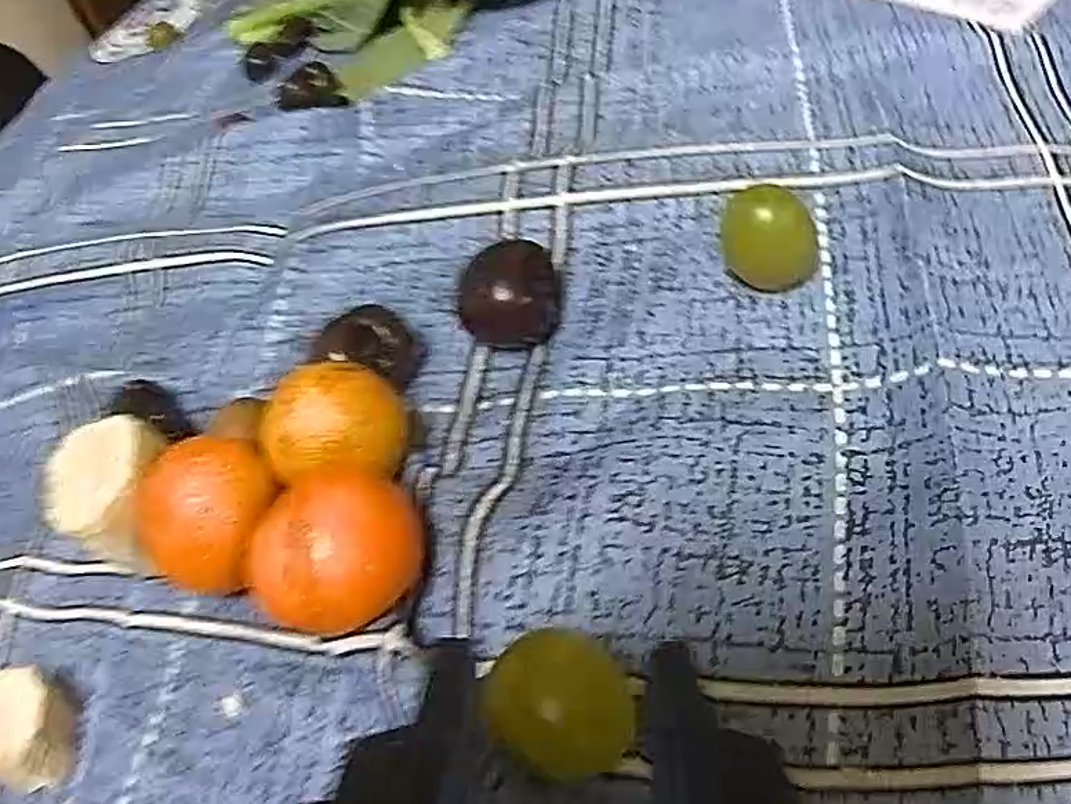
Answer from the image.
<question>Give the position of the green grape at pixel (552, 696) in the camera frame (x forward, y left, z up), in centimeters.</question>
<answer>(13.0, 0.0, -4.0)</answer>
